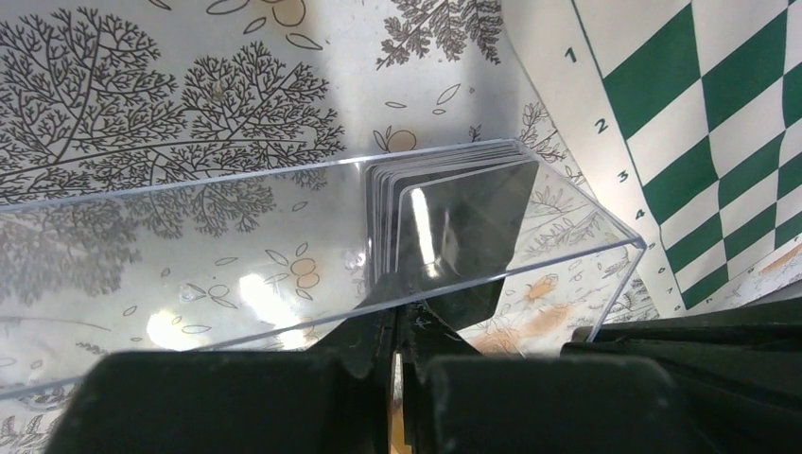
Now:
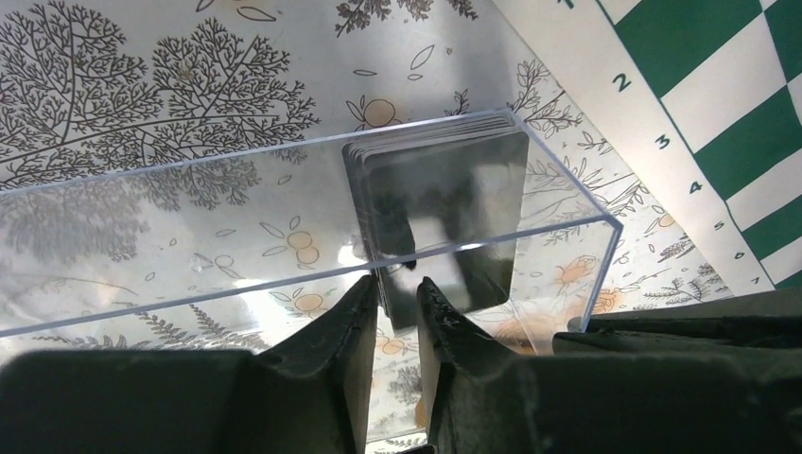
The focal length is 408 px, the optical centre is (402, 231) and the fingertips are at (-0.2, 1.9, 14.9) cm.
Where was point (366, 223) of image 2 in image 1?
[377, 247]
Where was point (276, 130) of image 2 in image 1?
[300, 156]
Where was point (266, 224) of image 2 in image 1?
[271, 251]
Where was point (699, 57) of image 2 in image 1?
[656, 109]
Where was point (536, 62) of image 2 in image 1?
[539, 105]
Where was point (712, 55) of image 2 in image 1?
[665, 108]
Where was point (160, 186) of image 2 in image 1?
[164, 212]
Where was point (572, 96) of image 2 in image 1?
[563, 135]
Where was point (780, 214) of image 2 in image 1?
[693, 235]
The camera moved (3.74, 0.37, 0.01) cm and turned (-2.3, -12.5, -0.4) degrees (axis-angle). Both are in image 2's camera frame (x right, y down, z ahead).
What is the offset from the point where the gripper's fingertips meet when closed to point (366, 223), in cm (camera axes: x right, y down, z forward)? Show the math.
Match in image 1: (377, 247)
Lens distortion: small
Corrected for the turn = (377, 247) rotated by (2.3, 12.5, 0.4) degrees = (467, 231)
Shift in x = 467 - 366 = 101 px
Pixels from centre = 467 - 402 = 65 px
Depth = (focal length × move right - pixels from centre × move ahead) / shift = (408 × 3.74 - 65 × 0.01) / 101 = (1525.92 - 0.65) / 101 = 1525.27 / 101 = 15.1 cm
Right of the camera = (x - centre x) × depth / focal length = (366 - 402) × 15.1 / 408 = -1.3 cm
Down from the camera = (y - centre y) × depth / focal length = (223 - 231) × 15.1 / 408 = -0.3 cm
Offset = (right, down, depth) - fingertips = (-1.3, -0.3, 15.1) - (-0.2, 1.9, 14.9) = (-1.1, -2.2, 0.2) cm
Would closing now pinch that exact spot? no
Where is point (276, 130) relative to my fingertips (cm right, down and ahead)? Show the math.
Match in image 1: (300, 156)
Lens distortion: small
Corrected for the turn = (300, 156) rotated by (2.3, 12.5, 0.4) degrees = (391, 141)
Shift in x = 391 - 276 = 115 px
Pixels from centre = 391 - 402 = -11 px
Depth = (focal length × move right - pixels from centre × move ahead) / shift = (408 × 3.74 - (-11) × 0.01) / 115 = (1525.92 - (-0.11)) / 115 = 1526.03 / 115 = 13.3 cm
Right of the camera = (x - centre x) × depth / focal length = (276 - 402) × 13.3 / 408 = -4.1 cm
Down from the camera = (y - centre y) × depth / focal length = (130 - 231) × 13.3 / 408 = -3.3 cm
Offset = (right, down, depth) - fingertips = (-4.1, -3.3, 13.3) - (-0.2, 1.9, 14.9) = (-3.9, -5.2, -1.6) cm
Would closing now pinch that exact spot? no
